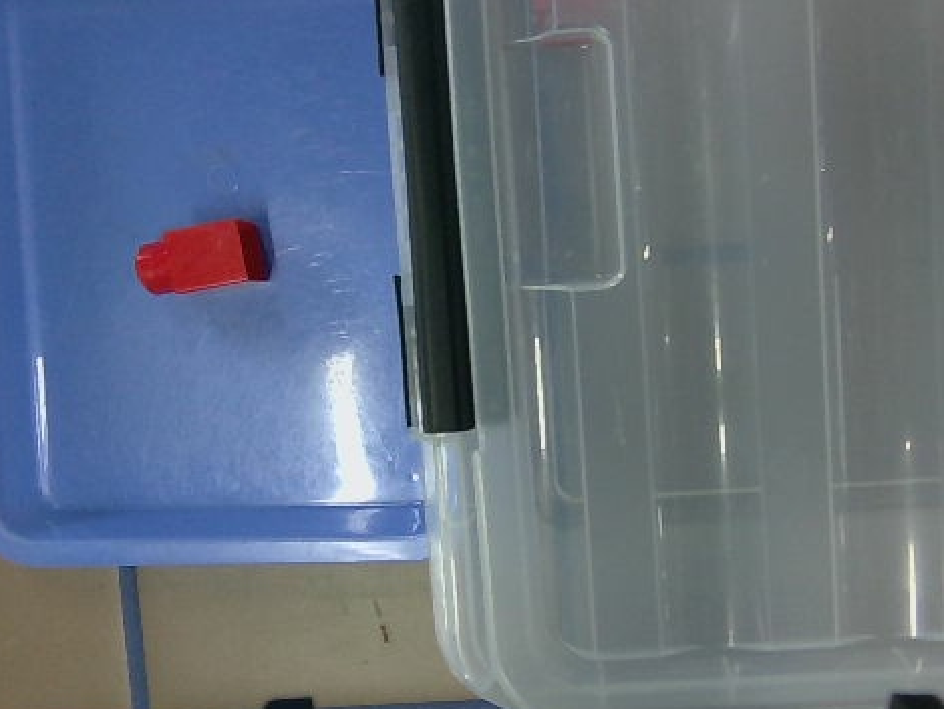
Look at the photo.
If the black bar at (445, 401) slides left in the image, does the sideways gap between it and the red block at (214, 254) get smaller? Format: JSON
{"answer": "yes"}
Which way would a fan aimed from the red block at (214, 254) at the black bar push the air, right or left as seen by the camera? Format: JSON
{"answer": "right"}
